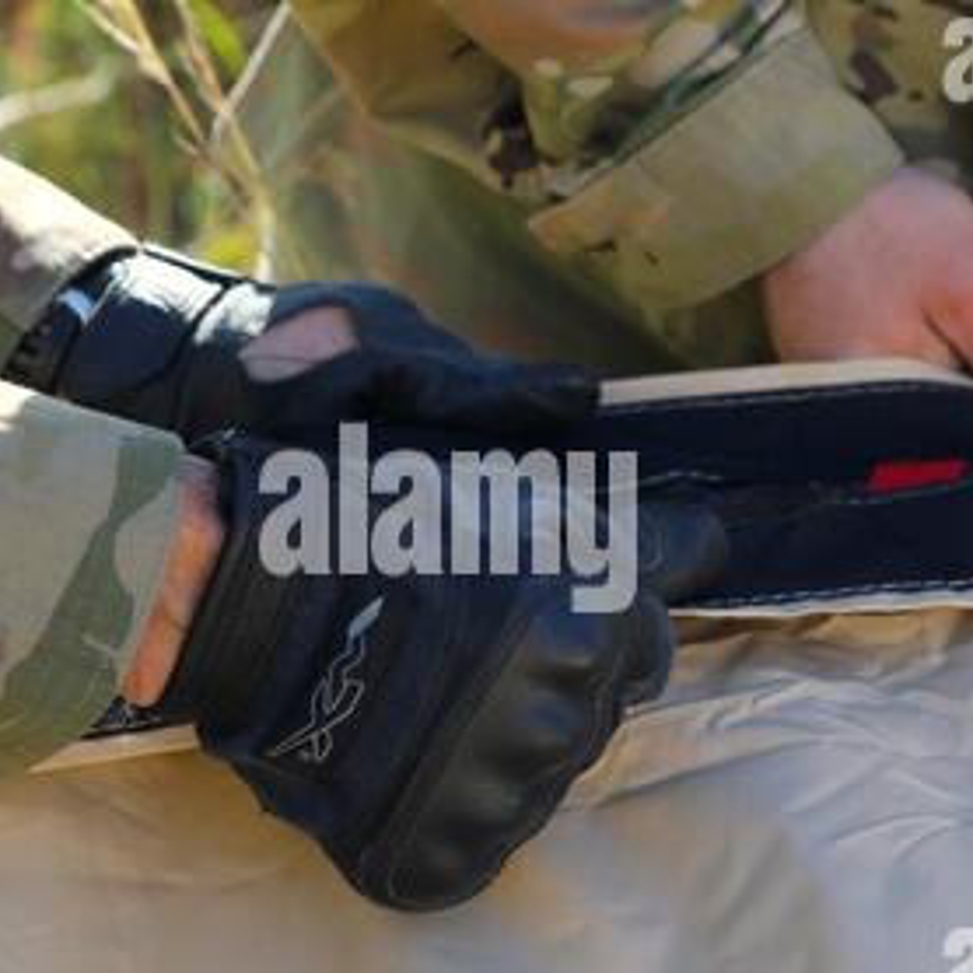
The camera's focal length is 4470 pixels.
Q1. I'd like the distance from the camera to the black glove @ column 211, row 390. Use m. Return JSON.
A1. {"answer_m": 1.409}

